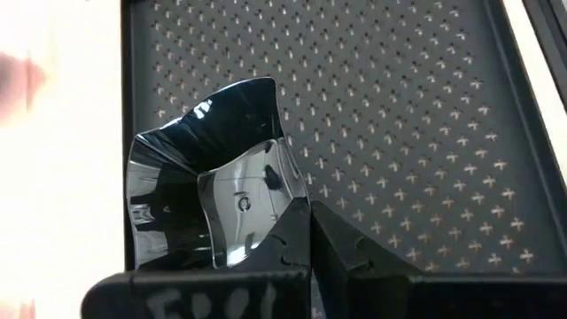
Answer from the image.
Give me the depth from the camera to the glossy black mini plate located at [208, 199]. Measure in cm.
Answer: roughly 14 cm
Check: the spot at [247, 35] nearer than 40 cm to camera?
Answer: yes
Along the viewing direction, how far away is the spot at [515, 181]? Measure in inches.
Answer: roughly 6 in
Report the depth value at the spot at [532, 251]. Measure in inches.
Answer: roughly 6 in
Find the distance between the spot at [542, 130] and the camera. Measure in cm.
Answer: roughly 15 cm
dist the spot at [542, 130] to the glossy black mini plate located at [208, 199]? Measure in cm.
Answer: roughly 18 cm
